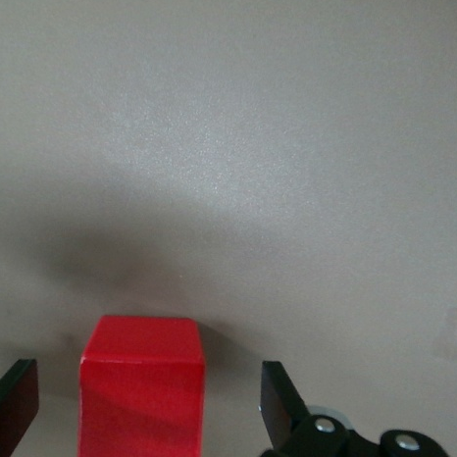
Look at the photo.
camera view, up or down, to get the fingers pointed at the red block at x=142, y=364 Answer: up
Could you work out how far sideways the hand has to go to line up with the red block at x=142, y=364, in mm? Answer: left by 2
